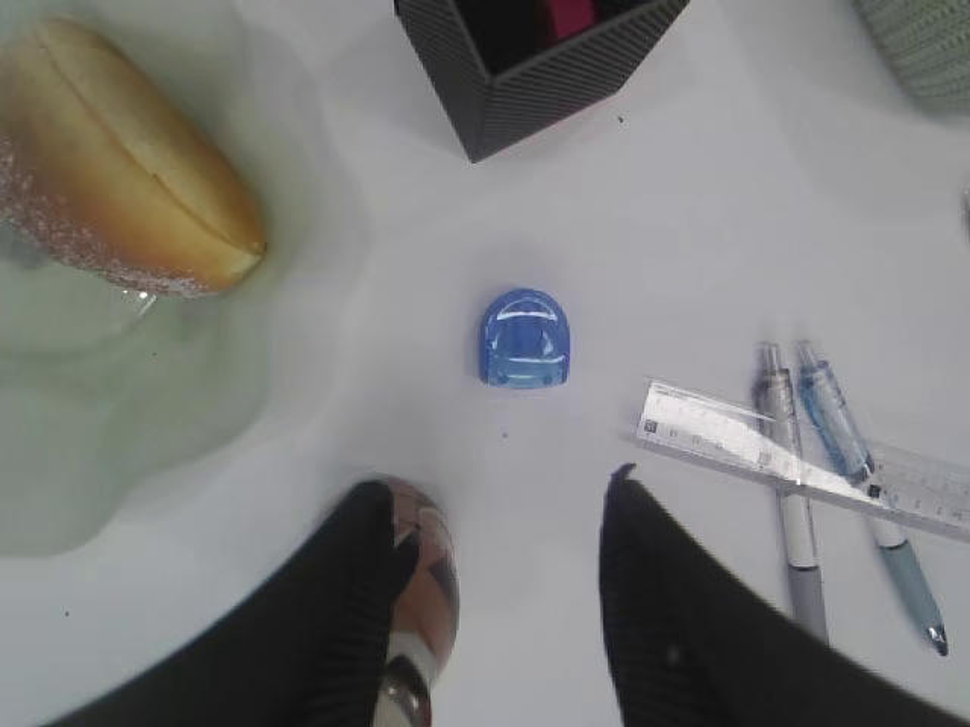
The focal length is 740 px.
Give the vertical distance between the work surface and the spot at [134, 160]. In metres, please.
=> 0.069
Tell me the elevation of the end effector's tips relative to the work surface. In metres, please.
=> 0.190
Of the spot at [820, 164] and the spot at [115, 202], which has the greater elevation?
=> spot at [115, 202]
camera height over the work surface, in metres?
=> 0.309
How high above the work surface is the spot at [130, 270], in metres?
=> 0.060
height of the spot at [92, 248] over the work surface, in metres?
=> 0.064
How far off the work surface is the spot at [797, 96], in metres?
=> 0.000
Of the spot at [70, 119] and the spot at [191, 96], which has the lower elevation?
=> spot at [191, 96]
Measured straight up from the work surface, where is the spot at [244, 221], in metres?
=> 0.056
